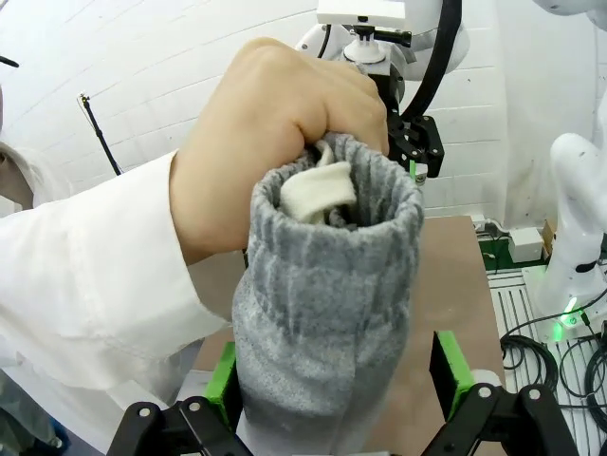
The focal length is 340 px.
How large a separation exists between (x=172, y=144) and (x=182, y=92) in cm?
35.5

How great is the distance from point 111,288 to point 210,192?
0.219ft

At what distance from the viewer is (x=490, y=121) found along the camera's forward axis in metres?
1.501

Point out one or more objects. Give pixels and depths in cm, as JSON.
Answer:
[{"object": "grey jersey", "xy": [327, 313], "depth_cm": 9.3}]

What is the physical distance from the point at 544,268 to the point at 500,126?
104.1 centimetres

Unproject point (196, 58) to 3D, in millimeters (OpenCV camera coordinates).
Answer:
(-571, -943, 1648)

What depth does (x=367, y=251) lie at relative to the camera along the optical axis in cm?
7.7

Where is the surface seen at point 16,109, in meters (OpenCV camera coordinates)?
(-2.392, -1.021, 2.016)

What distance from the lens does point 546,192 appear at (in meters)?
1.548

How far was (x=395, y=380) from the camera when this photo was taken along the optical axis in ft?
1.712

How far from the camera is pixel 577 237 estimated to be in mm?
510

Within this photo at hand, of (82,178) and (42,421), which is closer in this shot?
(42,421)

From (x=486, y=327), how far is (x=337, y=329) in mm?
572

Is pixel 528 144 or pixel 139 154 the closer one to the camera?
pixel 528 144

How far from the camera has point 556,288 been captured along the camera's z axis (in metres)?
0.594

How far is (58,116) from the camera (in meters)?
2.004

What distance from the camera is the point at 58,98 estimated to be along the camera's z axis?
190.9cm

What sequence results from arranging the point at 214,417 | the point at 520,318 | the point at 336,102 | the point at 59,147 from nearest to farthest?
the point at 214,417 < the point at 336,102 < the point at 520,318 < the point at 59,147
